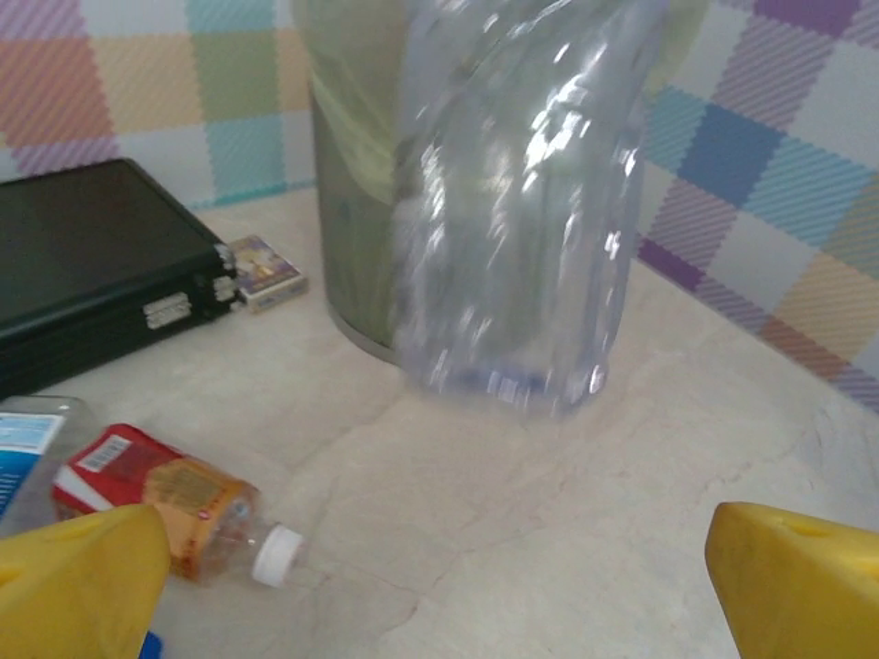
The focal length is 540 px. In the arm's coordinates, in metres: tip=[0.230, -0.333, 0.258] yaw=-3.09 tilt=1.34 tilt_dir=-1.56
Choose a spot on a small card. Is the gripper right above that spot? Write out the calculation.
Small card: at (261, 268)
Spot straight below the gripper: below the image
Gap right in the image ~ -0.126 m
Gap up in the image ~ 0.371 m
Image right, in the arm's axes = (cos(yaw), sin(yaw)) = (cos(-3.09), sin(-3.09)) = (-0.999, -0.052)
Image up, in the arm's axes = (-sin(yaw), cos(yaw)) = (0.052, -0.999)
Move = gap right * image right + gap up * image up = -0.126 * (-0.999, -0.052) + 0.371 * (0.052, -0.999) = (0.145, -0.364) m
New position = tip + move = (0.230, -0.333) + (0.145, -0.364) = (0.375, -0.697) m
Length of the move = sqrt(0.145**2 + (-0.364)**2) = 0.392 m
Lined up (within 0.02 m)? 0.392 >= 0.02, so no
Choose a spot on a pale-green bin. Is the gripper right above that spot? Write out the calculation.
Pale-green bin: at (355, 207)
Spot straight below the gripper: below the image
Gap right in the image ~ -0.039 m
Gap up in the image ~ 0.289 m
Image right, in the arm's axes = (cos(yaw), sin(yaw)) = (cos(-3.09), sin(-3.09)) = (-0.999, -0.052)
Image up, in the arm's axes = (-sin(yaw), cos(yaw)) = (0.052, -0.999)
Move = gap right * image right + gap up * image up = -0.039 * (-0.999, -0.052) + 0.289 * (0.052, -0.999) = (0.054, -0.287) m
New position = tip + move = (0.230, -0.333) + (0.054, -0.287) = (0.284, -0.620) m
Length of the move = sqrt(0.054**2 + (-0.287)**2) = 0.292 m
Lined up (within 0.02 m)? 0.292 >= 0.02, so no
